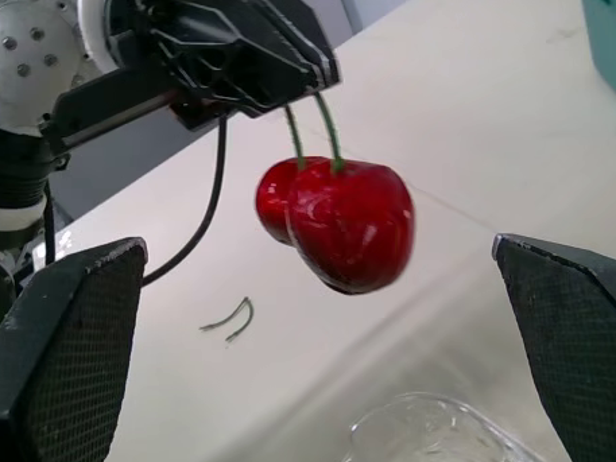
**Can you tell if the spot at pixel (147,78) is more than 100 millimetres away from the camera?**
Yes

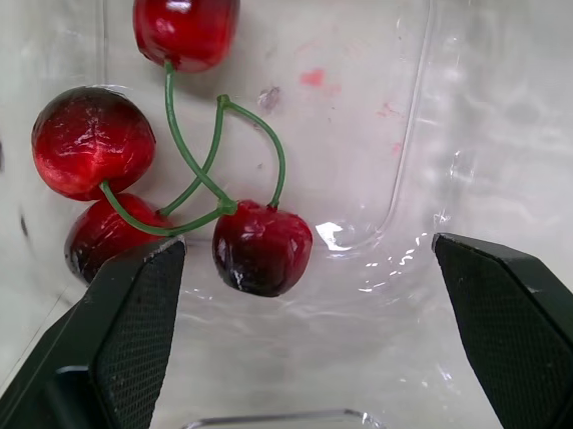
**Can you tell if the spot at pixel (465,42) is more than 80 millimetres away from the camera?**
Yes

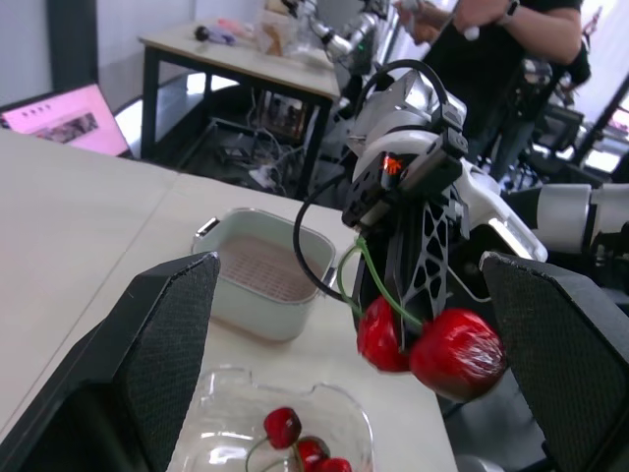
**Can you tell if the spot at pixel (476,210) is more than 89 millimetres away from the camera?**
Yes

